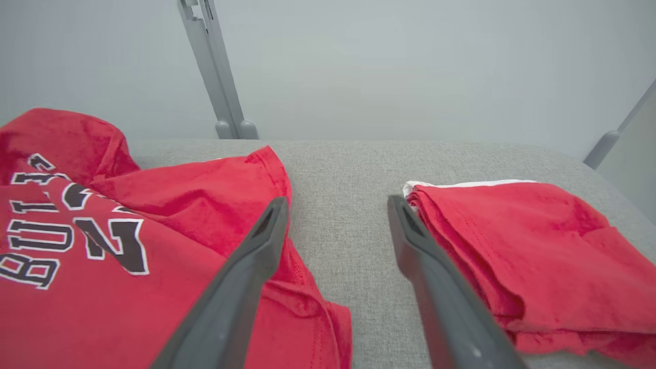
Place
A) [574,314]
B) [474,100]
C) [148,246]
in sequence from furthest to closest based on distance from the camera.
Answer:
[474,100] > [148,246] > [574,314]

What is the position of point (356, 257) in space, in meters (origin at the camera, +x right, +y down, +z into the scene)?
(0.024, 0.060, 0.207)

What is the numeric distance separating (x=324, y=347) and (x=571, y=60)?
0.723m

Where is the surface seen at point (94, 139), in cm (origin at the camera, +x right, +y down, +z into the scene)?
(-24.5, -4.6, 25.7)

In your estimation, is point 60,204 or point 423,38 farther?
point 423,38

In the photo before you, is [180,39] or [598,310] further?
[180,39]

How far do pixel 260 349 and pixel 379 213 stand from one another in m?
0.147

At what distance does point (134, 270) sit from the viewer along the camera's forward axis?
18.5 centimetres

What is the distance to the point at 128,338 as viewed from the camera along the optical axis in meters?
0.152

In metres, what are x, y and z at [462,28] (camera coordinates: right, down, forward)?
(0.266, -0.306, 0.487)

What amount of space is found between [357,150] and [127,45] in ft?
1.964

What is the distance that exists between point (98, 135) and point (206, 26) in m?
0.375

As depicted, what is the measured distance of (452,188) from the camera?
22.7 cm

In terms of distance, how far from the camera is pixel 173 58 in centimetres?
56.2

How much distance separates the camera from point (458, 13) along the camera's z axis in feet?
1.543

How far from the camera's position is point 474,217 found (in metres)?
0.178

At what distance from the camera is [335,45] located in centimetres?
52.3

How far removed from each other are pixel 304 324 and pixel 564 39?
70.1 cm

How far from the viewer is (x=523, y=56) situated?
0.510m

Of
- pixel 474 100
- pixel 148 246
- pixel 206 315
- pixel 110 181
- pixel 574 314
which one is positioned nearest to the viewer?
pixel 206 315

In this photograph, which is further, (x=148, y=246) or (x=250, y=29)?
(x=250, y=29)

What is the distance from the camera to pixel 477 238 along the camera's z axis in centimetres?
15.9

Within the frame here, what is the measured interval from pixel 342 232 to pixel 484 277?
4.50 inches
